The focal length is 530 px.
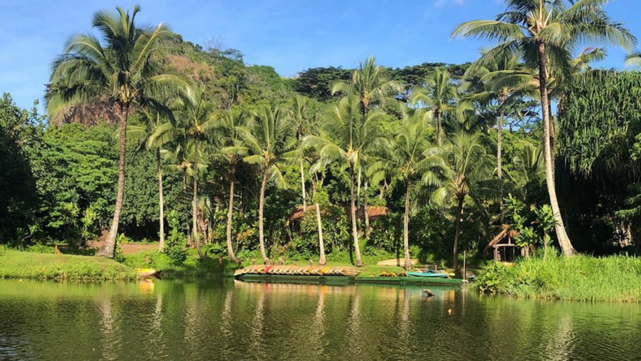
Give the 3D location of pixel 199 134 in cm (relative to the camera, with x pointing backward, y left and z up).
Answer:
(-3916, 904, 345)

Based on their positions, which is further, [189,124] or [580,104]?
[189,124]

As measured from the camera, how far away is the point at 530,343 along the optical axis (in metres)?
14.0

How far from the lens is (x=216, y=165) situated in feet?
139

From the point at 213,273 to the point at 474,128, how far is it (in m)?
23.5

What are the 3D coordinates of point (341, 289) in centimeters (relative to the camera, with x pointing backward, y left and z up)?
(-2912, -115, -603)

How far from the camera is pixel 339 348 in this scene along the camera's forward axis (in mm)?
13133

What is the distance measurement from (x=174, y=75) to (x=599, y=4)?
22.5m

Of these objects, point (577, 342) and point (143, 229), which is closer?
point (577, 342)

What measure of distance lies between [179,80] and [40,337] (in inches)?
752

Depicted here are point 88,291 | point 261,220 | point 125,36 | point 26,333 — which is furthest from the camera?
point 261,220

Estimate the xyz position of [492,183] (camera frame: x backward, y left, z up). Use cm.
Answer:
(-3391, -1109, -21)

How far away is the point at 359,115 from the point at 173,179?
2349 cm

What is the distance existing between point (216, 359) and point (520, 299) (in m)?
16.1

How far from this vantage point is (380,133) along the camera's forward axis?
119 ft

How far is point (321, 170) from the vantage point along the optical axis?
4541 centimetres

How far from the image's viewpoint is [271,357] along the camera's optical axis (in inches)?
475

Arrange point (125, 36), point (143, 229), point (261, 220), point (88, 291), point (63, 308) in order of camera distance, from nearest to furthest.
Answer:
point (63, 308) < point (88, 291) < point (125, 36) < point (261, 220) < point (143, 229)

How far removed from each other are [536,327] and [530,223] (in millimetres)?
19664

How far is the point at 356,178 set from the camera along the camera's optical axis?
4850cm

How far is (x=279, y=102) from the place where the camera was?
65.6 metres

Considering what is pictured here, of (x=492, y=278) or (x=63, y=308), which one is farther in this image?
(x=492, y=278)

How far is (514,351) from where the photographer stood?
13078 mm
